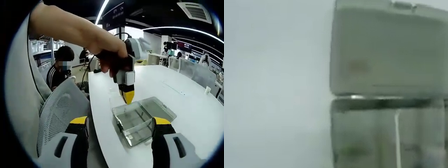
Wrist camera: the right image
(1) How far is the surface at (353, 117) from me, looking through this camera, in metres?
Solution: About 0.209 metres.
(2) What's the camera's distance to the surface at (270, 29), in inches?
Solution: About 8.9 inches.
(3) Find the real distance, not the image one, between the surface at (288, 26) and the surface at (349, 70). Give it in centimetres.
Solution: About 10.6 centimetres.
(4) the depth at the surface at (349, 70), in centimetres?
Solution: About 18.7 centimetres.
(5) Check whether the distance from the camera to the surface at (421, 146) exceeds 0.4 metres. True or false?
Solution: False.
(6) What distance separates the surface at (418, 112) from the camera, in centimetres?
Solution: About 21.0 centimetres.
